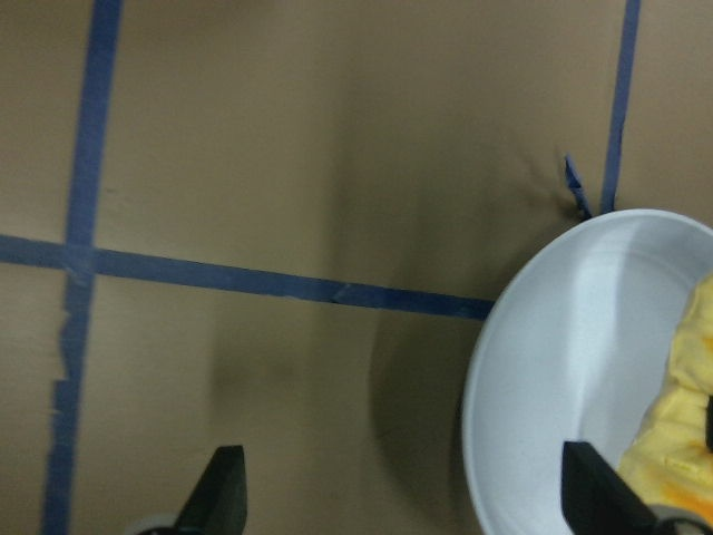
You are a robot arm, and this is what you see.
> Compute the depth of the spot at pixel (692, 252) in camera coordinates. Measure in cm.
It's roughly 27.4 cm from the lens.
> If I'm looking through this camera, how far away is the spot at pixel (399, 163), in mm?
236 mm from the camera.
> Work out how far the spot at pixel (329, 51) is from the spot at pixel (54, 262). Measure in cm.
Close to 14.0 cm.
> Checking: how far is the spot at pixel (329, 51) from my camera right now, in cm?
It's roughly 22.4 cm from the lens.
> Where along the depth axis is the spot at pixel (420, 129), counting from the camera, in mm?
239 mm, roughly.
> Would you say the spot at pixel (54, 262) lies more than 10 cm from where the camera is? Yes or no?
yes
